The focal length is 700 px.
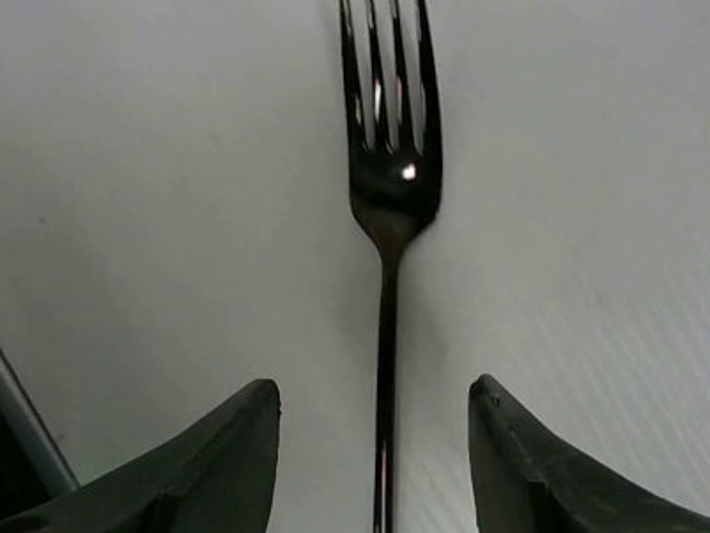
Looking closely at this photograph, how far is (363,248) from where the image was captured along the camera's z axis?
177mm

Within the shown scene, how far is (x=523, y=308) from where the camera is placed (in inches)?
6.53

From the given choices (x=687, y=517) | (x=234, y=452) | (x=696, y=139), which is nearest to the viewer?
(x=687, y=517)

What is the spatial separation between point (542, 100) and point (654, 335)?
0.060m

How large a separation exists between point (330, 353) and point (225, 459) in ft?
0.261

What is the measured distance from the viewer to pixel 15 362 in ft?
0.703

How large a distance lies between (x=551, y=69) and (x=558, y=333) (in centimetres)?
6.1

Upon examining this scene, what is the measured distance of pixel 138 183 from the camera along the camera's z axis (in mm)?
196

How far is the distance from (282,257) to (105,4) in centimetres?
8.4

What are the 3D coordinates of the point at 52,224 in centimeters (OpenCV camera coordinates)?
(-8.6, -1.2, 20.6)

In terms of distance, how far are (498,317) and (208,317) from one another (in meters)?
0.079

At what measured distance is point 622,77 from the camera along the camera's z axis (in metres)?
0.155

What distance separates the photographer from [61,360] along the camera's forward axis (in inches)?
8.24

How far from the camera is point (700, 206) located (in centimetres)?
15.2

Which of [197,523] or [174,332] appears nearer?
[197,523]

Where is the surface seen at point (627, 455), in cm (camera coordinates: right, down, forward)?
(6.5, 4.5, 16.1)

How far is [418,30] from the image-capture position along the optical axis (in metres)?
0.168

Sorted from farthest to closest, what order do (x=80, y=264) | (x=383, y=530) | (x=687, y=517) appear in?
(x=80, y=264) → (x=383, y=530) → (x=687, y=517)

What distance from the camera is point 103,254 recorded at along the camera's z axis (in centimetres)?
20.1

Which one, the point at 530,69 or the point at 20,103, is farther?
the point at 20,103

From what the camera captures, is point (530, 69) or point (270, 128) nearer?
point (530, 69)

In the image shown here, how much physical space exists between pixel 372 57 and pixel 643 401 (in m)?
0.104

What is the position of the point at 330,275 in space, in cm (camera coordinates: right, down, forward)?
(-0.6, 0.2, 18.1)
